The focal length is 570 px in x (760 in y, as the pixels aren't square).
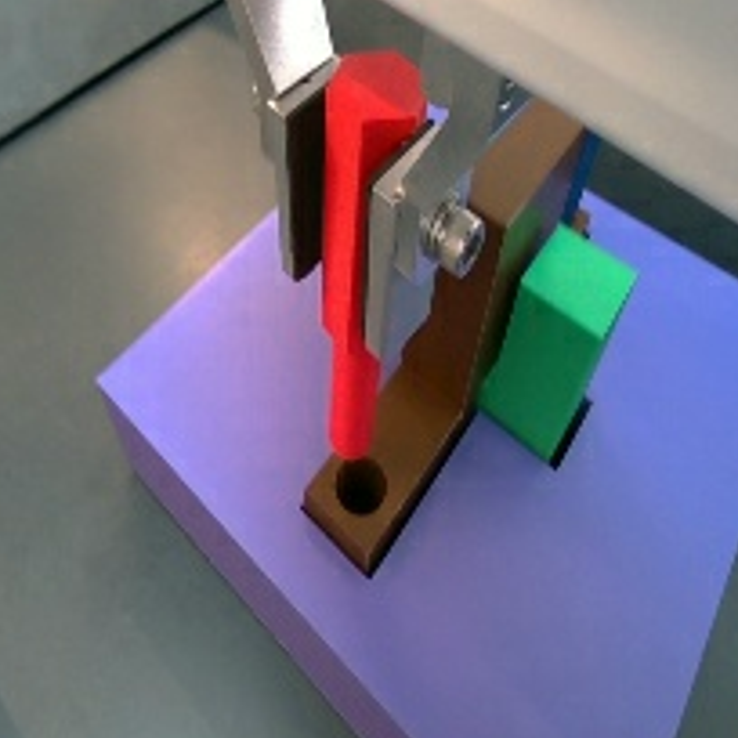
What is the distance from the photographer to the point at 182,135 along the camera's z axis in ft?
1.34

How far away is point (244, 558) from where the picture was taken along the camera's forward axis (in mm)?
208

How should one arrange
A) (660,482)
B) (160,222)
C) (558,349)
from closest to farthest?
(558,349), (660,482), (160,222)

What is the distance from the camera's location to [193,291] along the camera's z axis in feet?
0.86

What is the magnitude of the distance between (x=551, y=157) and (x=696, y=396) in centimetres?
11.8

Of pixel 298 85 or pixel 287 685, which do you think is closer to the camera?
pixel 298 85

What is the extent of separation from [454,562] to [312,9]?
5.64 inches

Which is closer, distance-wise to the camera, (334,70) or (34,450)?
(334,70)

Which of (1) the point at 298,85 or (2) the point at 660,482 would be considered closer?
(1) the point at 298,85

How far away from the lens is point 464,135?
0.368 feet

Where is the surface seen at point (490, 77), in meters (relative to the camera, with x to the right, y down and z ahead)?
(0.021, -0.038, 0.103)

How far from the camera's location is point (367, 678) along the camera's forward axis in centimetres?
18.3

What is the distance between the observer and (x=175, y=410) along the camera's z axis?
0.23 metres

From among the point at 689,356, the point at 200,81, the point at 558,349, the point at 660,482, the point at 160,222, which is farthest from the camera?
the point at 200,81

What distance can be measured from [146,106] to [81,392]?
206 millimetres

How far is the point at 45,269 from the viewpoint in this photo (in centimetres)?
33.6

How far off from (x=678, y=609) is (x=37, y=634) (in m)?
0.26

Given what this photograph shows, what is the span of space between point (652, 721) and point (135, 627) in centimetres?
20.0

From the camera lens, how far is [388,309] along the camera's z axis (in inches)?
5.33

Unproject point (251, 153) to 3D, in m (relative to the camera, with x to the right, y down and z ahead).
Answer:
(-0.084, -0.115, 0.402)

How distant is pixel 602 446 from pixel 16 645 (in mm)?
255

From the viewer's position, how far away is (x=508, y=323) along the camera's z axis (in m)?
0.22

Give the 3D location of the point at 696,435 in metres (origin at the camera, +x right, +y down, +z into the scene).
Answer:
(0.134, 0.021, 0.240)
